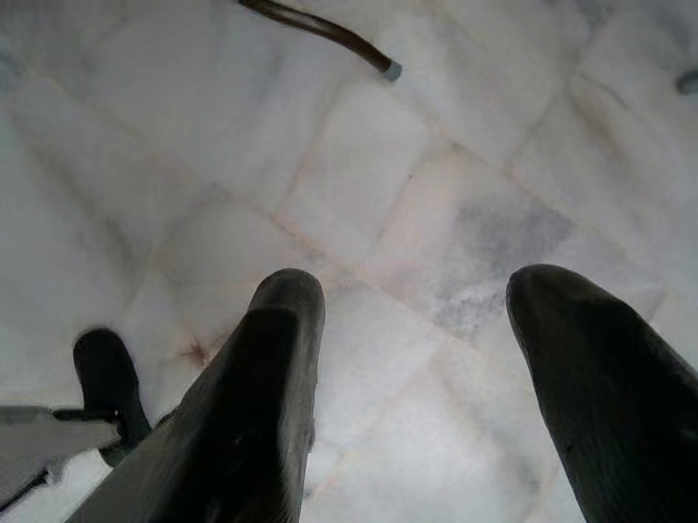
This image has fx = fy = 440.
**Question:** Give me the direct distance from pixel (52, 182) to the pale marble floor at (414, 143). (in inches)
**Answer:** Close to 21 inches.

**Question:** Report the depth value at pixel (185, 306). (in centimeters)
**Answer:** I'd estimate 65 centimeters.

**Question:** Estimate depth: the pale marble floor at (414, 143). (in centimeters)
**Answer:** Its depth is about 69 centimeters.

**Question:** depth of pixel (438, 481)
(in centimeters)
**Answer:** Approximately 67 centimeters.

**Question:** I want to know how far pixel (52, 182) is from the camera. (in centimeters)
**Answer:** It's roughly 63 centimeters from the lens.

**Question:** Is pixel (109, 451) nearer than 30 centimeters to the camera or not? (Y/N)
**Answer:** N

